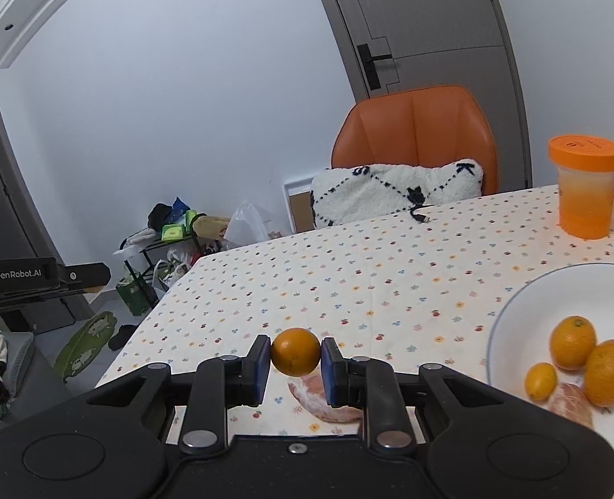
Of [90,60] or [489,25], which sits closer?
[489,25]

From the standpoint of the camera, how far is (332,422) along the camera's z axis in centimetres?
21.7

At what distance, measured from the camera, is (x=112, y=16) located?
1.38m

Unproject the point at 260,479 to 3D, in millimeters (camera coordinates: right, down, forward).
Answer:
(-8, 38, 46)

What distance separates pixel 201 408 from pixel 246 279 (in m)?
0.40

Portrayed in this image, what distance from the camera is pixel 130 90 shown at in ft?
5.31

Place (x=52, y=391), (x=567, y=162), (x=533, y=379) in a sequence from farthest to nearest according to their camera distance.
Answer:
(x=52, y=391) > (x=567, y=162) > (x=533, y=379)

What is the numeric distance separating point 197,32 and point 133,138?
755 millimetres

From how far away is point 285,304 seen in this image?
0.38m

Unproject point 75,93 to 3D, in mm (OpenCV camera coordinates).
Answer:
(-1535, -1070, 1639)

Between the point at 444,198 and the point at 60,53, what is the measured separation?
247.5 centimetres

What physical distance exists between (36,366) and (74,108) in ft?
5.45

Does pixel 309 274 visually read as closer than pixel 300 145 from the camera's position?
Yes

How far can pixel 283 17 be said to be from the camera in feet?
4.45

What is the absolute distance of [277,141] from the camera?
5.511 feet

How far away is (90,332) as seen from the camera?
2092 mm

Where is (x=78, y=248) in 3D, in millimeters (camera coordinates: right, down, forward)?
(-1874, -32, 2254)

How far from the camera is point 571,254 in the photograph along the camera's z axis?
0.915ft

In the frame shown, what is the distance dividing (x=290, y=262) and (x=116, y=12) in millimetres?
2049

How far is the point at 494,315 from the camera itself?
0.833ft

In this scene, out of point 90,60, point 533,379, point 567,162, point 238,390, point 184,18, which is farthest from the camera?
point 90,60

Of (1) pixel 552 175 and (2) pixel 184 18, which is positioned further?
(2) pixel 184 18

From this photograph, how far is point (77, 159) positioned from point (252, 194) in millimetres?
1351
